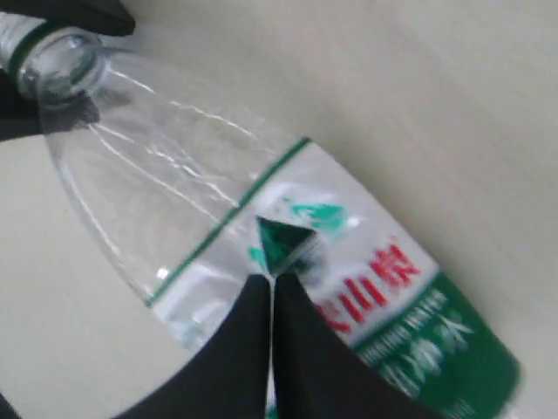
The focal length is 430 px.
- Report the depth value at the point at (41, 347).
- It's 24.5 cm away.
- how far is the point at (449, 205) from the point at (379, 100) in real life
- Straight line: 3.7 cm.
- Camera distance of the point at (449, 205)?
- Roughly 12.8 cm from the viewpoint.
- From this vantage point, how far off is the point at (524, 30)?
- Close to 10.5 cm.
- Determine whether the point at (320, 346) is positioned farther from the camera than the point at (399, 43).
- no
